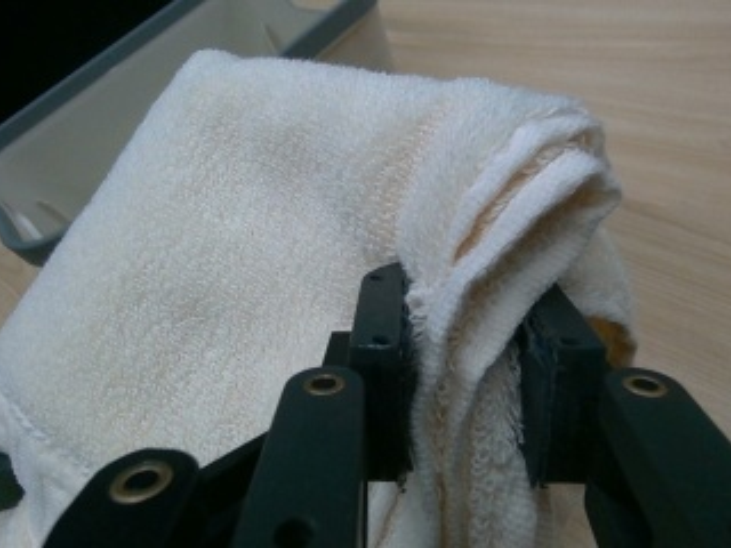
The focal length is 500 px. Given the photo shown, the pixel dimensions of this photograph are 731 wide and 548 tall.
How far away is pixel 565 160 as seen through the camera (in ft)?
0.23

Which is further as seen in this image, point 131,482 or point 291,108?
point 291,108

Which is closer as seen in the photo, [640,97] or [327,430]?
[327,430]

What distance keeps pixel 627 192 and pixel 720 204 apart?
0.04 meters

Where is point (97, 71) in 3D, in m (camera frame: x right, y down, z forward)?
(-0.202, -0.153, 0.392)

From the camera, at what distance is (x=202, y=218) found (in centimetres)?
11.4

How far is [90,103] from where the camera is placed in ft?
1.30

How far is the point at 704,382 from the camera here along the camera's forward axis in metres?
0.18

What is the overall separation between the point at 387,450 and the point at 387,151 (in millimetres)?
51

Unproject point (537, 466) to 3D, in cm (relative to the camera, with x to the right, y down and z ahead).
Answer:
(2.7, 3.0, 7.6)

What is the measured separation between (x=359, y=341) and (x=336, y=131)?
4.4 centimetres

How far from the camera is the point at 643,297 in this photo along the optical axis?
8.06 inches

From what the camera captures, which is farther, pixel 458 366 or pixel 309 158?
pixel 309 158

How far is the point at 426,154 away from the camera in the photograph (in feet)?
0.28

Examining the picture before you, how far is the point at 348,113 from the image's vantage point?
0.311ft

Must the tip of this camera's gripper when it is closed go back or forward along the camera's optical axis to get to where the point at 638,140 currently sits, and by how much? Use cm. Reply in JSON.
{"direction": "forward", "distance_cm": 14.7}

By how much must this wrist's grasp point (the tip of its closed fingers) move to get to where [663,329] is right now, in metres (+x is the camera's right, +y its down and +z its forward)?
(0.104, 0.017, 0.082)

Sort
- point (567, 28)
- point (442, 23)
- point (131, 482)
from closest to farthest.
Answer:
point (131, 482), point (567, 28), point (442, 23)

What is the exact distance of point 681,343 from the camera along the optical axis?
188 millimetres

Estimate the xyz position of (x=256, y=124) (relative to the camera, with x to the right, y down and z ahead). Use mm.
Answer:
(-23, -32, 109)

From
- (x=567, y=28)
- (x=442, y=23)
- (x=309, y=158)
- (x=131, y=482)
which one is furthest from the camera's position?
(x=442, y=23)

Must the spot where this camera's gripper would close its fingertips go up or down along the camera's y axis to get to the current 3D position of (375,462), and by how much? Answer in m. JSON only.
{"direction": "down", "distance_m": 0.023}

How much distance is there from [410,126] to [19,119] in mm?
394

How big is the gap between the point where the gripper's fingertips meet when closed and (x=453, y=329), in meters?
0.04

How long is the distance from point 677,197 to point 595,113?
8.2 cm

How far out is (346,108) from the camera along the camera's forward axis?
0.10 m

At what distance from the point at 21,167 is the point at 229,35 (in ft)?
0.63
